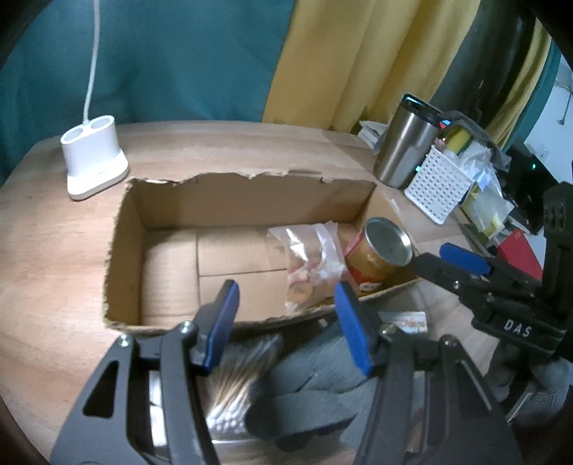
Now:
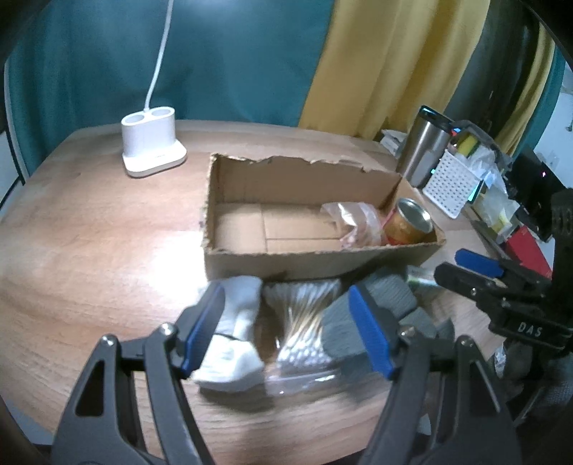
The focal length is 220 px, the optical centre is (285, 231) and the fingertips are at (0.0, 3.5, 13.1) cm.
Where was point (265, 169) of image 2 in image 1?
[194, 189]
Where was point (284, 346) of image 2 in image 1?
[209, 415]
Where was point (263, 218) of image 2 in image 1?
[198, 247]
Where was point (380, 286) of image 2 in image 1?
[328, 351]
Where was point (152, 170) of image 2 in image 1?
[92, 191]
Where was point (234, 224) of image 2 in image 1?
[163, 258]
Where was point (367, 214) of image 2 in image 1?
[325, 242]
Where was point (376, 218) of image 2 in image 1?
[336, 248]
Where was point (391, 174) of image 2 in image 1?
[362, 182]
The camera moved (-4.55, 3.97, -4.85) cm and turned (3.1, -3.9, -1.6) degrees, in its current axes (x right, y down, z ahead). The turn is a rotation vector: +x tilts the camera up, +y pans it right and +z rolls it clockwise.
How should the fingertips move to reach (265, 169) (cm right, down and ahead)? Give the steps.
Same point in image 1: (194, 189)
Lens distortion: too large to triangulate
Depth ≈ 23.3 cm
Right of the camera ≈ -2.2 cm
Down from the camera ≈ -6.9 cm
From the fingertips = (right, down, depth) - fingertips = (-2.2, -6.9, 23.3) - (0.0, 3.5, 13.1) = (-2.2, -10.4, 10.2) cm
If I closed now, would that point be between the fingertips? no
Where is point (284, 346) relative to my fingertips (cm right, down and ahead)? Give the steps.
Same point in image 1: (209, 415)
Lens distortion: too large to triangulate
Depth ≈ 14.3 cm
Right of the camera ≈ -0.1 cm
Down from the camera ≈ 8.3 cm
From the fingertips = (right, down, depth) - fingertips = (-0.1, 8.3, 14.3) - (0.0, 3.5, 13.1) = (-0.1, 4.8, 1.2) cm
If I closed now, would that point be between the fingertips? no
